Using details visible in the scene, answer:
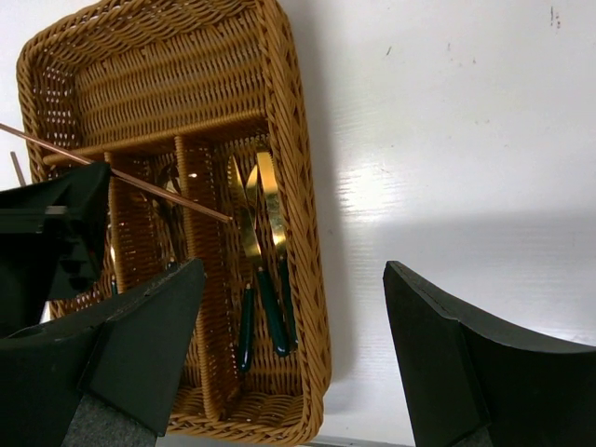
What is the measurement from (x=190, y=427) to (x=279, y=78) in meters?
0.308

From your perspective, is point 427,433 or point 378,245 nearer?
point 427,433

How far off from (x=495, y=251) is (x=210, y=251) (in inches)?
9.48

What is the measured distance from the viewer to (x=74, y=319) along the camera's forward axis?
0.085m

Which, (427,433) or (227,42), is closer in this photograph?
(427,433)

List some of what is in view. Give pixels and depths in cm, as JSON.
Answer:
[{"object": "knives", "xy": [256, 251], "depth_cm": 34.2}, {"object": "bare tabletop", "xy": [447, 140], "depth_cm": 29.0}]

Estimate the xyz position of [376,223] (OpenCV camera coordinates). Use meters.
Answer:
(0.060, 0.003, 0.315)

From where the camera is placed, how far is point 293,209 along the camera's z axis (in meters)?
0.273

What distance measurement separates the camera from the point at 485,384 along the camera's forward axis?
6.5 cm

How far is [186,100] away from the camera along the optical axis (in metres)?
0.363

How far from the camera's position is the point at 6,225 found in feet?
0.680

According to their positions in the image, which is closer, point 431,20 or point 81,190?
point 81,190

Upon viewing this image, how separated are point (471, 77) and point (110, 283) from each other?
1.375 ft

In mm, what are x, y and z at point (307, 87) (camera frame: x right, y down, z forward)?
(1, -120, 327)

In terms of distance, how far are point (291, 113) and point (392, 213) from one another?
0.119m

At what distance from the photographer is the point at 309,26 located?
1.055 feet

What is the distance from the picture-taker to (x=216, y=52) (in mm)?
347

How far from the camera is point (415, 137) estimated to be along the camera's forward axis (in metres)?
0.298
